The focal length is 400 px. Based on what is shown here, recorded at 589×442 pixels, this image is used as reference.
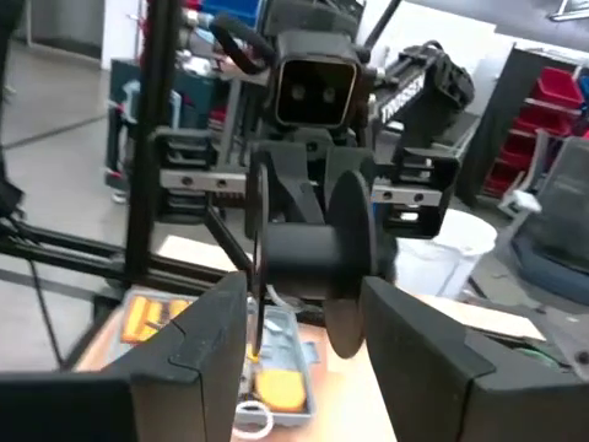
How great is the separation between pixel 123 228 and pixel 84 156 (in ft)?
3.862

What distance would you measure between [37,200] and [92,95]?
9.578 ft

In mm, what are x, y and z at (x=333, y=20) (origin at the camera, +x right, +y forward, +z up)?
(25, 262, 132)

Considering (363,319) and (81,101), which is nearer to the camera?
(363,319)

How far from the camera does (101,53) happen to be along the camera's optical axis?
5.169m

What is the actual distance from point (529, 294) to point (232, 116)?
1.832 meters

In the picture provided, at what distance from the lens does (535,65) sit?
3.774m

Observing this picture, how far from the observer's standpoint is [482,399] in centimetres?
5.8

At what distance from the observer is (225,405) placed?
3.01 inches

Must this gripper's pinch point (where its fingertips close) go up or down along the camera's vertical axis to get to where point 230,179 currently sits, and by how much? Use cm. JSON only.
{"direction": "up", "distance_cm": 4.3}

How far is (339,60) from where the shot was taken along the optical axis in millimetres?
218

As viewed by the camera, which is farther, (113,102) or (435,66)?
(113,102)

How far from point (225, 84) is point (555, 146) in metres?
2.854

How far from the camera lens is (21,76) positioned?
14.869 ft

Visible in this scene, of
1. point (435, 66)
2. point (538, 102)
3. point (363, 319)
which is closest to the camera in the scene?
point (363, 319)

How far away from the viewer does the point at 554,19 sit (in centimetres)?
441.8

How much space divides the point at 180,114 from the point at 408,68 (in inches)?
79.08

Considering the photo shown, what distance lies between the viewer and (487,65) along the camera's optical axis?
4488 millimetres

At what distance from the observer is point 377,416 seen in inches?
19.93

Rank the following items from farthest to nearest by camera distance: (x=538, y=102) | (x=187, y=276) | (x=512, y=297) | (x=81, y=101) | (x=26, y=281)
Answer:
(x=81, y=101) > (x=538, y=102) > (x=512, y=297) > (x=26, y=281) > (x=187, y=276)

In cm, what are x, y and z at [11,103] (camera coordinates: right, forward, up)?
(-270.5, 359.8, 112.1)

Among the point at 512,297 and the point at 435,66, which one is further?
the point at 512,297

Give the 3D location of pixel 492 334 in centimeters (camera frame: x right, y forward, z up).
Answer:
(34.7, 71.8, -20.0)

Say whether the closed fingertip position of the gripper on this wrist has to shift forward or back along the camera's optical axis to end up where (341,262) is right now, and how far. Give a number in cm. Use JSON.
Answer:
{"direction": "forward", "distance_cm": 2.4}

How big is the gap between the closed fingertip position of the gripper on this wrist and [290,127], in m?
0.149

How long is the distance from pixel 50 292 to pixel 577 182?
8.324ft

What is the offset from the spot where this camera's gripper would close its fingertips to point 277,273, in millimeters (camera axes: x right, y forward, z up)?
(-9, 24, 2)
